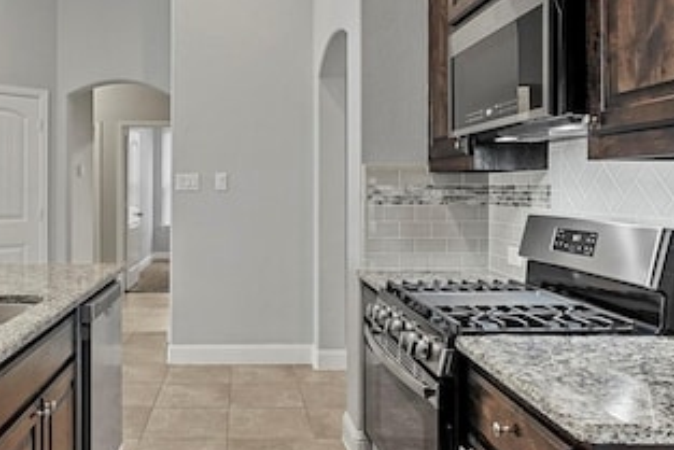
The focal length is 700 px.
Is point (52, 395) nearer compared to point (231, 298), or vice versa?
point (52, 395)

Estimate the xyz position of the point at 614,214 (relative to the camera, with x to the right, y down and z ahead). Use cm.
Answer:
(84, -4, 231)

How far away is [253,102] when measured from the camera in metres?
4.92

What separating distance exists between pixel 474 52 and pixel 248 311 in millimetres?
3077

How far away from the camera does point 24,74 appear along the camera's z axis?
5263mm

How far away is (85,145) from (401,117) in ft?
12.7

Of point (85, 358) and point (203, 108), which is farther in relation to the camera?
point (203, 108)

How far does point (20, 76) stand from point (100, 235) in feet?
9.21

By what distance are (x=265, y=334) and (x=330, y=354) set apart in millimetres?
510

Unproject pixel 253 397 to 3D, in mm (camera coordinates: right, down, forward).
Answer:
(-514, 1018, 4217)

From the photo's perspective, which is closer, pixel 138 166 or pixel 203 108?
pixel 203 108

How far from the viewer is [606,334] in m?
1.88

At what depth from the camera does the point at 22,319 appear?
1.85m

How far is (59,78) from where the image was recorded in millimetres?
5535

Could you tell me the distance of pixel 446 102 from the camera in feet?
9.72

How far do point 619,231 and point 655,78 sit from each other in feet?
2.50

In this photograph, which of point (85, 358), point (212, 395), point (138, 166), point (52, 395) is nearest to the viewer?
point (52, 395)

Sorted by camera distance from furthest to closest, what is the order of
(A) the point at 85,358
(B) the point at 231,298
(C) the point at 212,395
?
(B) the point at 231,298 → (C) the point at 212,395 → (A) the point at 85,358

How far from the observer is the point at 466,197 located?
10.8 feet

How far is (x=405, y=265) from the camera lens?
10.6 feet

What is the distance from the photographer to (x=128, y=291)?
8081mm

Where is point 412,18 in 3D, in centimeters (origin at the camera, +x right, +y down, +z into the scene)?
(33, -95, 324)

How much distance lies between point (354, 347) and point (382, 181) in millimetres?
804
